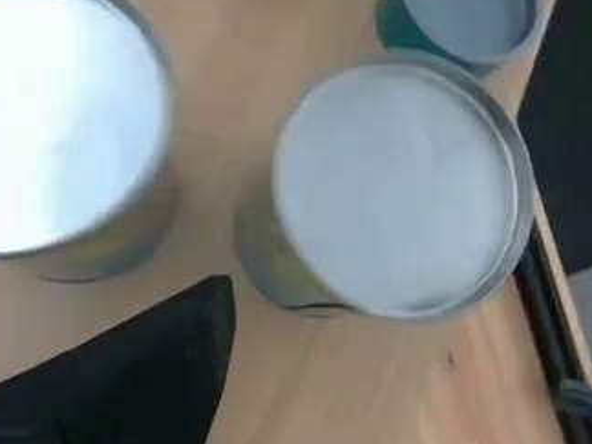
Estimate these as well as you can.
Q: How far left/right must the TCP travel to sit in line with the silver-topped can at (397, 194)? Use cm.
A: 0.8 centimeters to the left
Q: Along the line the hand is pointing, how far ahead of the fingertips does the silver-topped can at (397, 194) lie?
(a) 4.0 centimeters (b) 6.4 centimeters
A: (a) 4.0 centimeters
